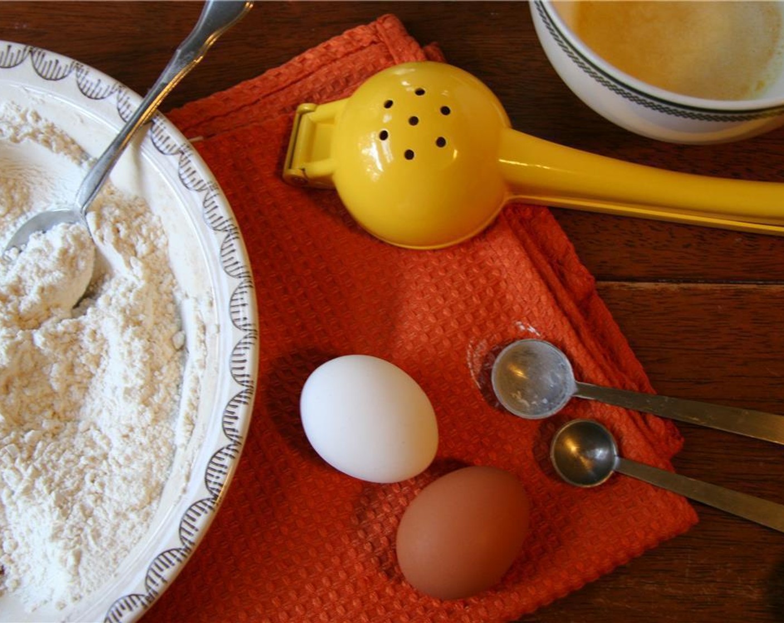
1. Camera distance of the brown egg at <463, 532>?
approx. 38.7 centimeters
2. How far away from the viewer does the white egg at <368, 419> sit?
approx. 39.2 centimeters
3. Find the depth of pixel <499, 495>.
approx. 39.3 centimeters
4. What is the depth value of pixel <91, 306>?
approx. 42.3 centimeters
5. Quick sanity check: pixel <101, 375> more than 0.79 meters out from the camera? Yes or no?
no
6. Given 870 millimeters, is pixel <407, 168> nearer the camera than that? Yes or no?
yes
